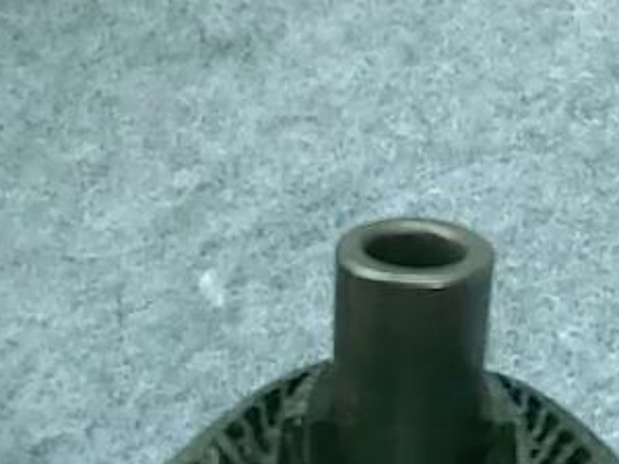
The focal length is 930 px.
What's the depth to the spot at pixel x=211, y=341? 20.6 cm
Would you say the spot at pixel x=510, y=310 sits under 40 cm away from the camera? yes
Work out how far the spot at pixel x=510, y=310 is from the spot at pixel x=304, y=264. 4.6 cm
Let me know whether the spot at pixel x=168, y=250 is farther from the camera than 9 cm. yes
For the log: distance between the spot at pixel x=549, y=19 and the spot at pixel x=279, y=81? 6.6 cm
